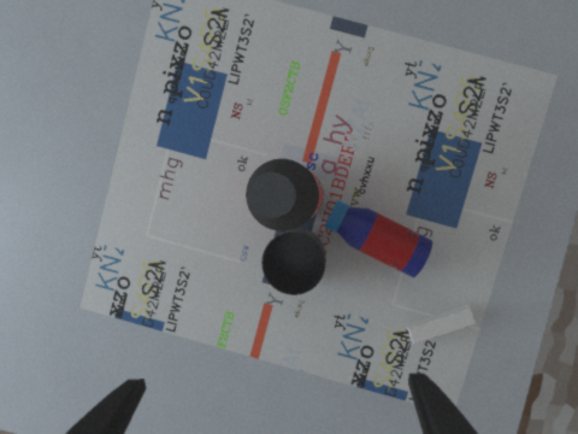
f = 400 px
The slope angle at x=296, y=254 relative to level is 0°.
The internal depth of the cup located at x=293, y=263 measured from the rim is 52 mm.
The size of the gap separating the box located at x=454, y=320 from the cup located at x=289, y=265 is 107 mm.
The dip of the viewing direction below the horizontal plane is 82°.
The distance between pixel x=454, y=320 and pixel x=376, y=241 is 121 mm.
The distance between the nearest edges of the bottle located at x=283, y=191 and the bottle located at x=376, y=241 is 12 mm.
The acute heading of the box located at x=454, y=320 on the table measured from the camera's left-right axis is 20°.
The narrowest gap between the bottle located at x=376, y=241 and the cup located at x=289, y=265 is 13 mm.
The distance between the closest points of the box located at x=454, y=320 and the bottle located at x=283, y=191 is 152 mm.
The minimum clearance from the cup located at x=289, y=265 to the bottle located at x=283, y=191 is 5 mm.
